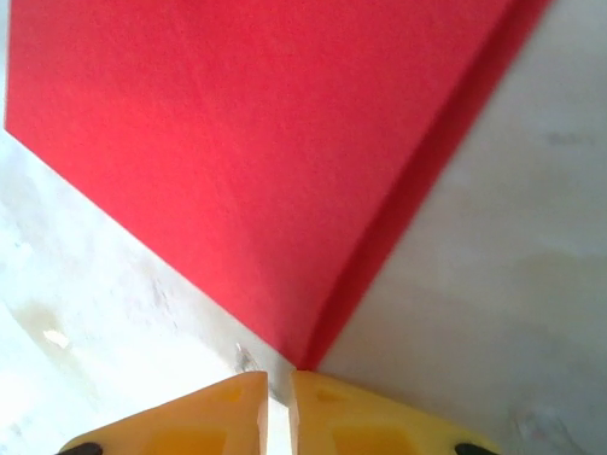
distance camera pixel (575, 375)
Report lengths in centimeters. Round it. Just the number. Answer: 7
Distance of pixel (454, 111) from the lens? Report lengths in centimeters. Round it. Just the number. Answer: 6
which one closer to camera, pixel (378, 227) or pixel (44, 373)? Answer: pixel (378, 227)
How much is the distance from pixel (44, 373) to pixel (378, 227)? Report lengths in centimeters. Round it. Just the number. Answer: 13
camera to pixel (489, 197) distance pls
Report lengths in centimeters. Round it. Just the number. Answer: 6
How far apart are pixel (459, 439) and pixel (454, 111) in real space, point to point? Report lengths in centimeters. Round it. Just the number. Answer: 4
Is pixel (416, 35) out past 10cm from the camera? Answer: Nope.
